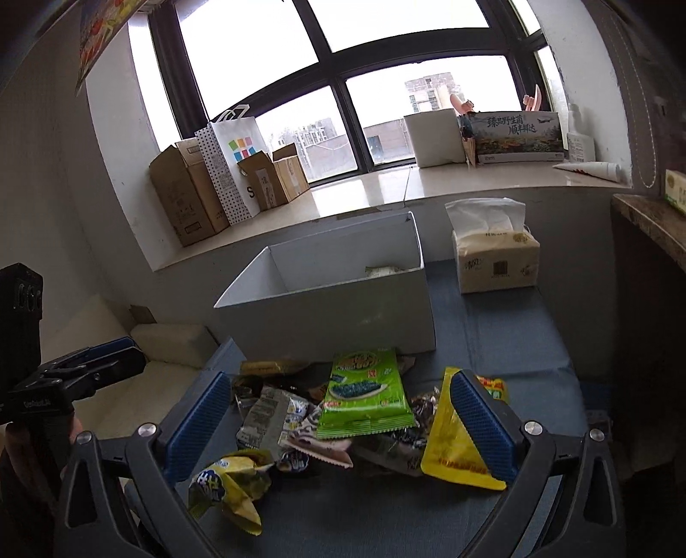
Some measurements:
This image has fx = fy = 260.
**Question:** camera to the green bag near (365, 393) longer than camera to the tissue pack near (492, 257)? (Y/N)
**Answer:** N

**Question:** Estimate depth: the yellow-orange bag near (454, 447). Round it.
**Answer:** ~0.19m

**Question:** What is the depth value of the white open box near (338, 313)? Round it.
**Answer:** ~0.31m

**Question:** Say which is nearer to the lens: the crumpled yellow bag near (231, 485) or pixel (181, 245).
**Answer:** the crumpled yellow bag near (231, 485)

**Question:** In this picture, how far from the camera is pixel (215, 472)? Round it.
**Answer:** ~0.18m

